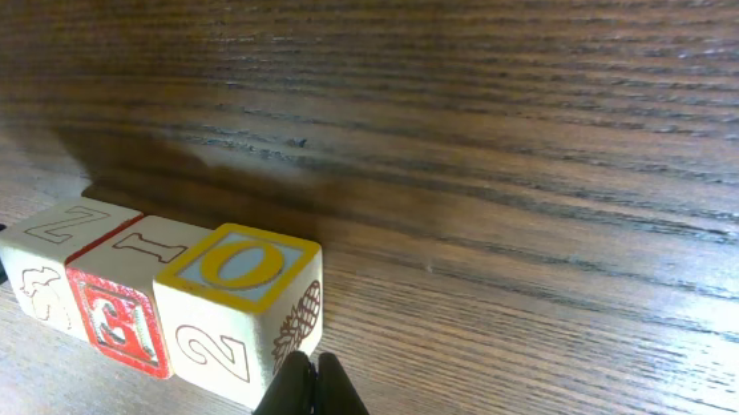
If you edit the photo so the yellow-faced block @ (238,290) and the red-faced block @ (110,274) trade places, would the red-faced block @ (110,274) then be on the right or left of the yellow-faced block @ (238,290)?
right
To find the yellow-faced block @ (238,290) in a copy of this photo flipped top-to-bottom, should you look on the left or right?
left
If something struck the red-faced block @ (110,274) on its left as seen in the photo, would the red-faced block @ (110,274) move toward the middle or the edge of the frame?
the middle
